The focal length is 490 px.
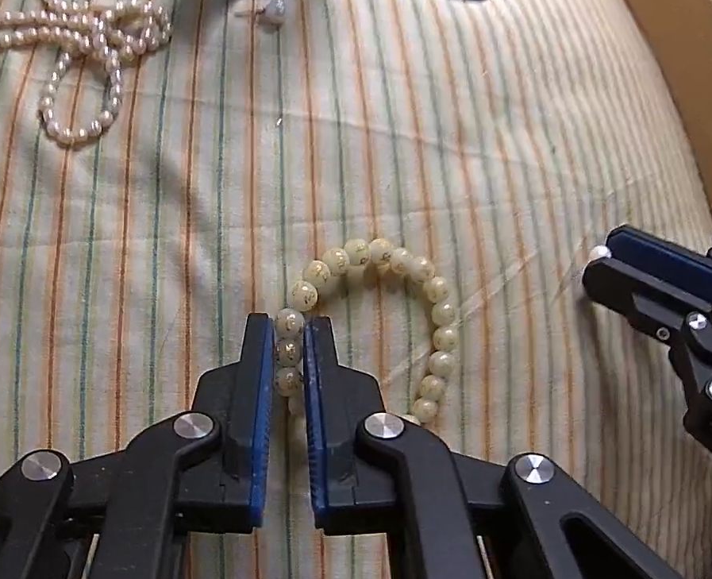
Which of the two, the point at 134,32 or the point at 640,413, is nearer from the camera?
the point at 134,32

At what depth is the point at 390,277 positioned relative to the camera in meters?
0.15

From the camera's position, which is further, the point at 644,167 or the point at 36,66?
the point at 644,167

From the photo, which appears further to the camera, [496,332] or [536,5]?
[536,5]

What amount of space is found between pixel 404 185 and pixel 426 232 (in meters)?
0.02

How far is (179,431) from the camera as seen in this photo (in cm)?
7.9

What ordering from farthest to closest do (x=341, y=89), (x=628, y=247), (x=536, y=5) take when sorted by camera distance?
1. (x=536, y=5)
2. (x=628, y=247)
3. (x=341, y=89)

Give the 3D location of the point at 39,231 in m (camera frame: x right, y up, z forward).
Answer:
(-0.085, 0.013, 0.112)

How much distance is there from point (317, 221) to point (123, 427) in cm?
8.0

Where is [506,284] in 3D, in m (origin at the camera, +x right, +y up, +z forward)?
(0.052, 0.000, 0.163)

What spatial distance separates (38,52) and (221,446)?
0.13m

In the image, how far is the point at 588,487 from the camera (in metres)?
0.17

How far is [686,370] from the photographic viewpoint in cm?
12.5

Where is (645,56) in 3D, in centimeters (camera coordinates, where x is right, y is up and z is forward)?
(18.2, 12.8, 23.5)

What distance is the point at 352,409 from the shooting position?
9.0 cm

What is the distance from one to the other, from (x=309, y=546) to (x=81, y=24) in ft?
0.57

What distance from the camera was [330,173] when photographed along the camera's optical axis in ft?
0.48

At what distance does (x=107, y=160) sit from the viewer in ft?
0.40

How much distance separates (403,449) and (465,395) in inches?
3.06

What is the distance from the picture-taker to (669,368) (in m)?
0.19

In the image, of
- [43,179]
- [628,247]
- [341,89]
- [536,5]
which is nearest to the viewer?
[43,179]

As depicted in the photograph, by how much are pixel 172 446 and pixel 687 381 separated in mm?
142

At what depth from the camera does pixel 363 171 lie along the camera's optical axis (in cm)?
15.0
